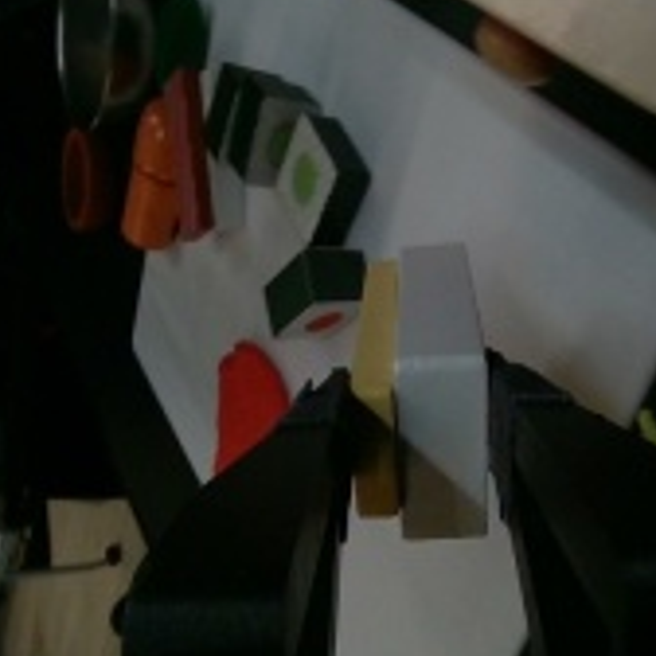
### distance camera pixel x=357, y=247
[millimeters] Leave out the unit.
300

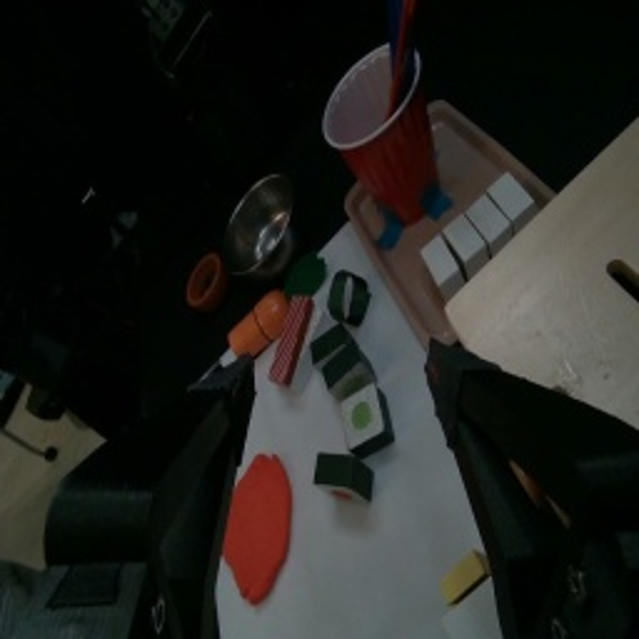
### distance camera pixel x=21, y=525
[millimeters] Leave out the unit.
2220

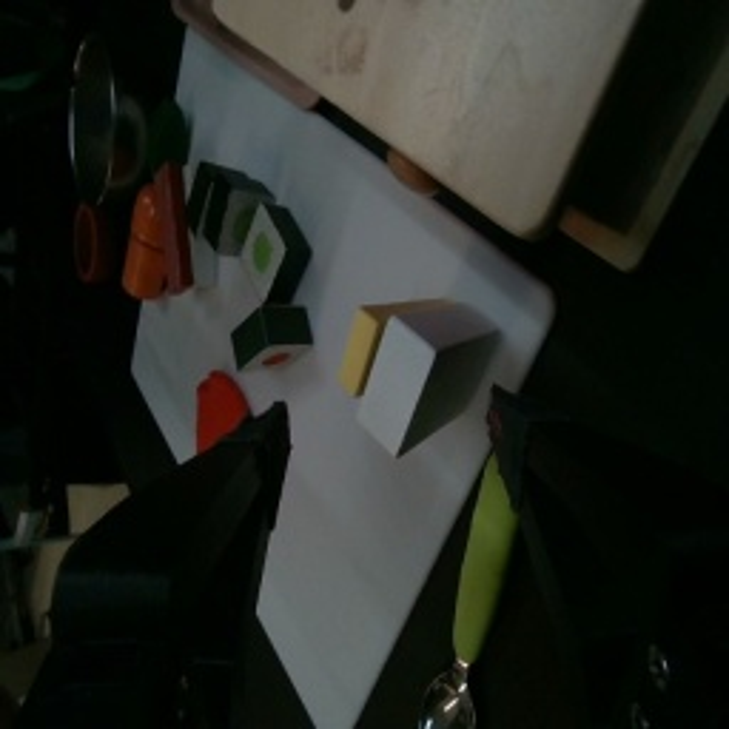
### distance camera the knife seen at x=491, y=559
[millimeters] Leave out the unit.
206

